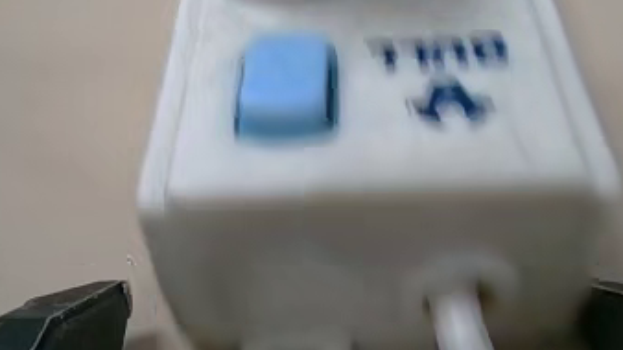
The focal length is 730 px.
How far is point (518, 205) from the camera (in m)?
0.080
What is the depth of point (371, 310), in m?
0.093
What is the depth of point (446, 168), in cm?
8.1
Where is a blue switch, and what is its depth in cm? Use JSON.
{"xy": [290, 69], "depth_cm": 8.9}
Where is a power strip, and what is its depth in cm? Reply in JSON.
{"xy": [371, 148], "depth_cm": 8.3}
